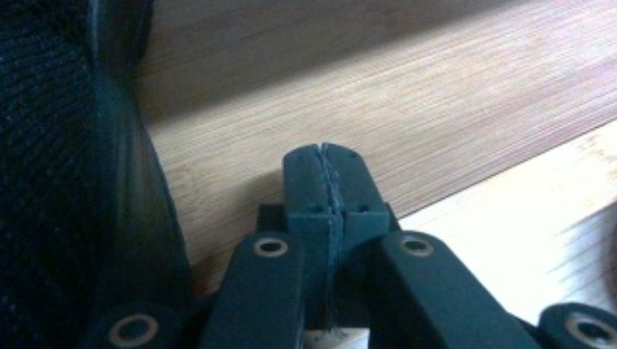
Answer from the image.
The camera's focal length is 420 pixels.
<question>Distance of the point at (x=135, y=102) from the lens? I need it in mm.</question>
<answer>129</answer>
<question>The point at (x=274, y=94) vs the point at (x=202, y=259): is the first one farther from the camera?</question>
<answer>Yes</answer>
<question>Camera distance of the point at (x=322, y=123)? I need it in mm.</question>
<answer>131</answer>
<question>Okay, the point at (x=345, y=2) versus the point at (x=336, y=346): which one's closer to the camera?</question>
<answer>point at (x=336, y=346)</answer>
